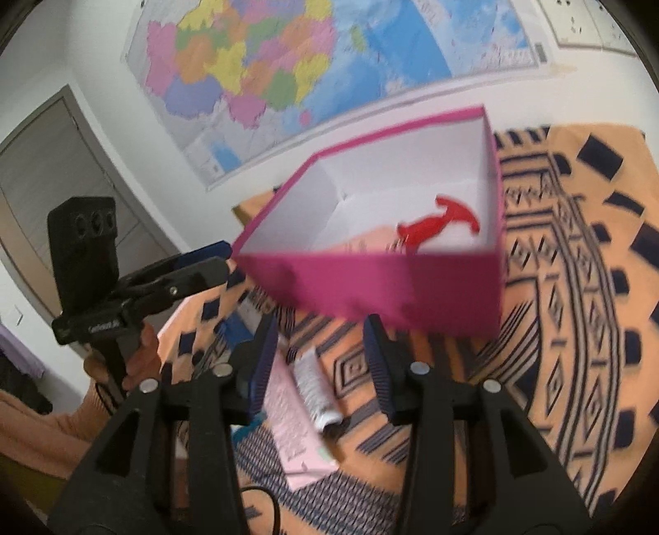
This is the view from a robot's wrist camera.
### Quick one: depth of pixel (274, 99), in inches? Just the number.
16.3

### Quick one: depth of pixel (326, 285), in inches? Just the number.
8.6

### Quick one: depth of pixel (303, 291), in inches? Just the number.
10.2

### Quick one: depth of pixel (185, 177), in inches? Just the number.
32.0

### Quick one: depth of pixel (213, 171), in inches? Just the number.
27.4

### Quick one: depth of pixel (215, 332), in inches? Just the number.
15.0

